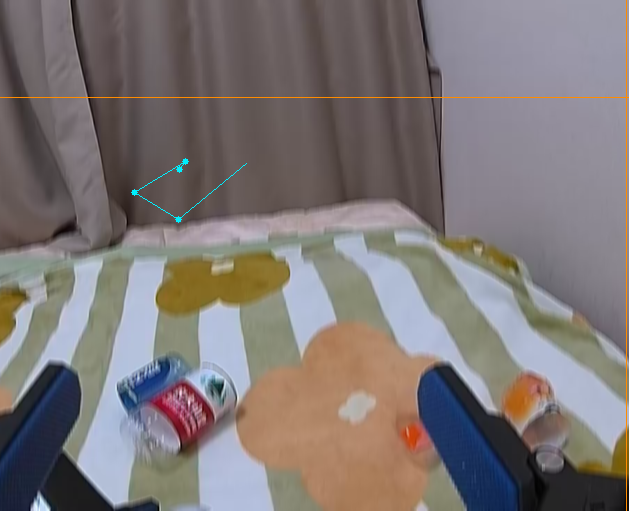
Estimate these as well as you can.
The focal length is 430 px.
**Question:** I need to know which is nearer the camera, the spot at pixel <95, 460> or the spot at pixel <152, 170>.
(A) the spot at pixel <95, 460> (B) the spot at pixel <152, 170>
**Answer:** (A) the spot at pixel <95, 460>

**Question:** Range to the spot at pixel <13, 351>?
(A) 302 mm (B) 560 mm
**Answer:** (B) 560 mm

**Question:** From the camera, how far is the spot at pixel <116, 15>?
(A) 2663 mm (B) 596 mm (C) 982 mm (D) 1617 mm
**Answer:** (C) 982 mm

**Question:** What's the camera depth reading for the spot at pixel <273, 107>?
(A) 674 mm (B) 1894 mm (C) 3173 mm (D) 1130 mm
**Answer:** (D) 1130 mm

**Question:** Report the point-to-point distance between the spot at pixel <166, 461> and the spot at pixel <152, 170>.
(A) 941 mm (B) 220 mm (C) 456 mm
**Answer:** (A) 941 mm

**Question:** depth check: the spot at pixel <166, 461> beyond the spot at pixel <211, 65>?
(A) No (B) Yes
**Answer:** (A) No

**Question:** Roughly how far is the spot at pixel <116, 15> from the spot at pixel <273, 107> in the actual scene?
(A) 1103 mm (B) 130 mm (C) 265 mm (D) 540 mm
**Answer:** (D) 540 mm

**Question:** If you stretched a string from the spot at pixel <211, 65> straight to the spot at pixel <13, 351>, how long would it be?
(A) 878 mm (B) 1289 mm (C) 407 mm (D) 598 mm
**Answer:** (A) 878 mm

